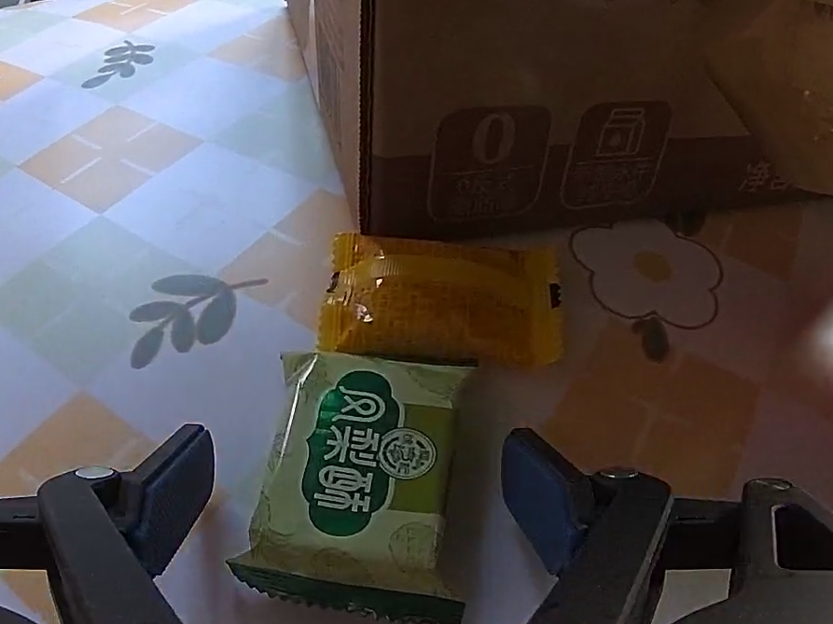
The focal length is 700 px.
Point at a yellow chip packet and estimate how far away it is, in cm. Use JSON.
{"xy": [402, 298], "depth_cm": 19.3}
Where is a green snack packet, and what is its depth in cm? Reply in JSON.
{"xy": [350, 513], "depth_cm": 14.3}
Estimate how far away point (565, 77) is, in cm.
18.4
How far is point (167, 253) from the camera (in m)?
0.222
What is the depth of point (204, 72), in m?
0.305
